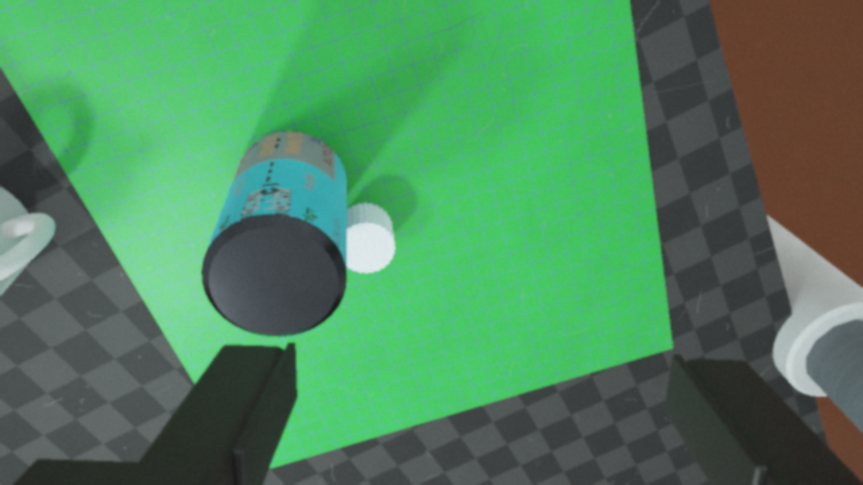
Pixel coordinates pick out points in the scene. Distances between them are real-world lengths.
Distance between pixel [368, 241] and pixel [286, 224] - 4.6 in
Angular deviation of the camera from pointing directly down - 29 degrees
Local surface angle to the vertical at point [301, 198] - 0 degrees
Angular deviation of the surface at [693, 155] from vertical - 90 degrees
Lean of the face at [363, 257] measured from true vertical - 90 degrees
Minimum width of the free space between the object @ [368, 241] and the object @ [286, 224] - 0.2 in
